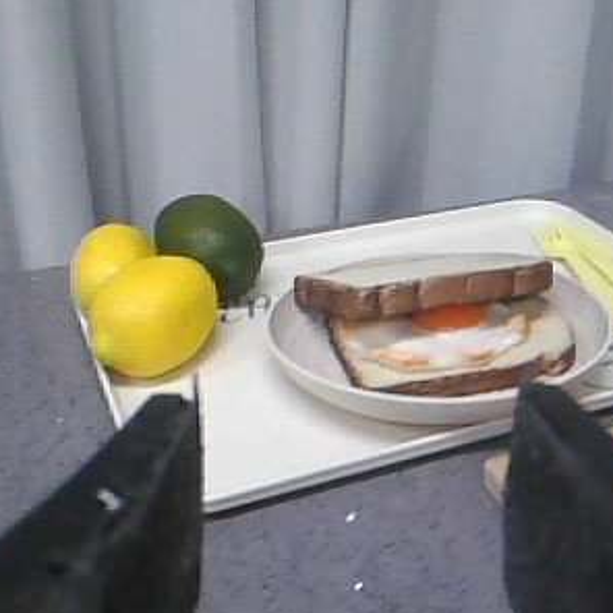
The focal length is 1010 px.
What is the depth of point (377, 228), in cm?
75.5
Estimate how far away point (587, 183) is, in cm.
89.4
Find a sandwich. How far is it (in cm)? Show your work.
Location: (440, 324)
Edge pixels: (329, 336), (562, 315)
Size in pixels = √((562 − 329)² + (336 − 315)²) = 234 px
Actual size ≈ 13.8 cm
Depth = focal length × actual size ÷ size in pixels = 1010 × 13.8 ÷ 234 = 59.6 cm
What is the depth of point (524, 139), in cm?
86.1
